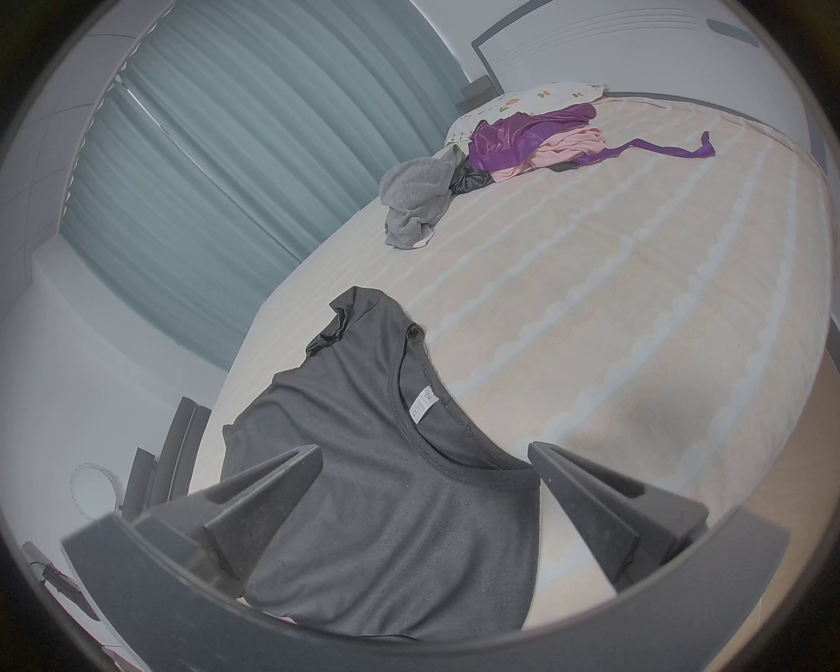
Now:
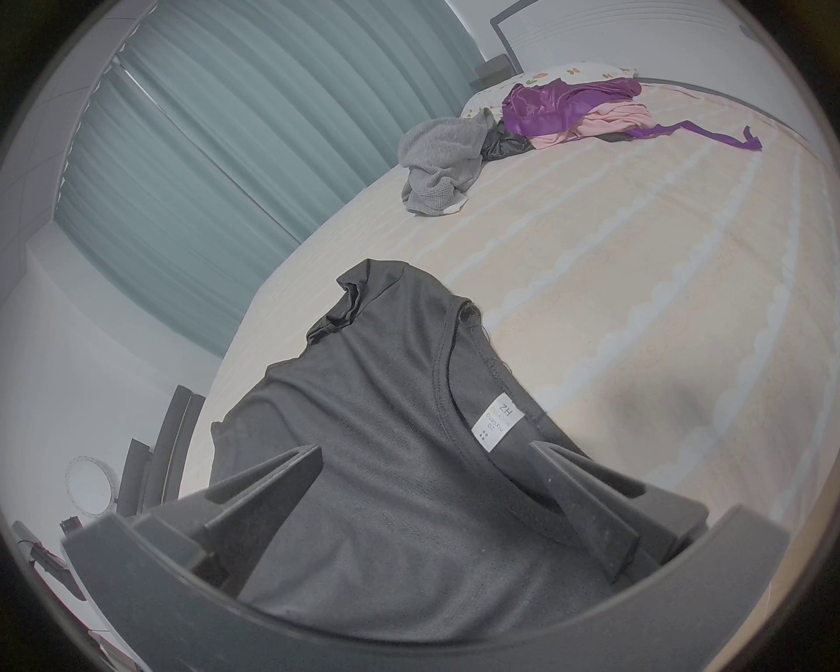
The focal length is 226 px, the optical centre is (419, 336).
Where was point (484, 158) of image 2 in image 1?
[453, 192]
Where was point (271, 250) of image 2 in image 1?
[274, 266]
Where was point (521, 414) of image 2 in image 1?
[437, 398]
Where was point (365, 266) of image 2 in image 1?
[352, 292]
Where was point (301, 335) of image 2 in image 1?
[301, 348]
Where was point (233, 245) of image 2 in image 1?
[236, 263]
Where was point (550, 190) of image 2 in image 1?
[494, 226]
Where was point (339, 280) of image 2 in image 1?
[331, 304]
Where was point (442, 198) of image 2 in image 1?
[411, 236]
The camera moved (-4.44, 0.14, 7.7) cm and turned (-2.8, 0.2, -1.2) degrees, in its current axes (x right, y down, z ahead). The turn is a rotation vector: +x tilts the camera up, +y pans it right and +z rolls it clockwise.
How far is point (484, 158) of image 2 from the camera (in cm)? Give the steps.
Same point in image 1: (453, 192)
Lens distortion: too large to triangulate
Depth ≈ 35.8 cm
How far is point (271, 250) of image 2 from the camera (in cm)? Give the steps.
Same point in image 1: (274, 266)
Lens distortion: too large to triangulate
Depth ≈ 138.4 cm
